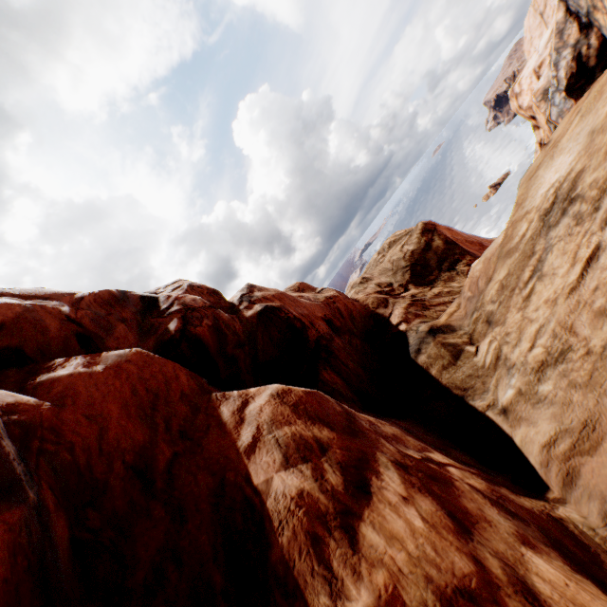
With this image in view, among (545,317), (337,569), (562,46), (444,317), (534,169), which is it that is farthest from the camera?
(562,46)

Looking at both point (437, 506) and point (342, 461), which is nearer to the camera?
point (437, 506)

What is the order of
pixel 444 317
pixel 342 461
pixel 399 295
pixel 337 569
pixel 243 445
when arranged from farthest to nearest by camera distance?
pixel 399 295 → pixel 444 317 → pixel 243 445 → pixel 342 461 → pixel 337 569

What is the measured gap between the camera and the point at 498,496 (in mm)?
4148

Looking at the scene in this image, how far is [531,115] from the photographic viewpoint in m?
32.8

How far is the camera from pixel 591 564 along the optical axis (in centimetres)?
354

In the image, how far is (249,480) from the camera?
3971mm

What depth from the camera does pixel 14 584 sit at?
6.72ft

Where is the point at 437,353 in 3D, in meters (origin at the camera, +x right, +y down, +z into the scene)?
(4.19, 1.55, 9.47)

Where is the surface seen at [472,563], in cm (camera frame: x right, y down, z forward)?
(161, 248, 289)

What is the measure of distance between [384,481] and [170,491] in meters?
2.84

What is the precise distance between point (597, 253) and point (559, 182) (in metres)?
2.45

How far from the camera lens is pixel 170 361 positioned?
233 inches

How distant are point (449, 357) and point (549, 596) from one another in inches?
269

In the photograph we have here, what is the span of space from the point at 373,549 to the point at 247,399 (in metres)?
3.18

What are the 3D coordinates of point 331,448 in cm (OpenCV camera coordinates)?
(41, 210, 441)

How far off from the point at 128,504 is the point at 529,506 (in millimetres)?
5726

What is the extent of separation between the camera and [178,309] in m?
9.05

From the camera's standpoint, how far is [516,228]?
8.09 meters

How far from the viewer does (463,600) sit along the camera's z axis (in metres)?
2.58

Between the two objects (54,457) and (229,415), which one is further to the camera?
(229,415)

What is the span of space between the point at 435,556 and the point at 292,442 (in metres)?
2.09

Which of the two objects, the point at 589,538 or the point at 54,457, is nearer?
the point at 54,457
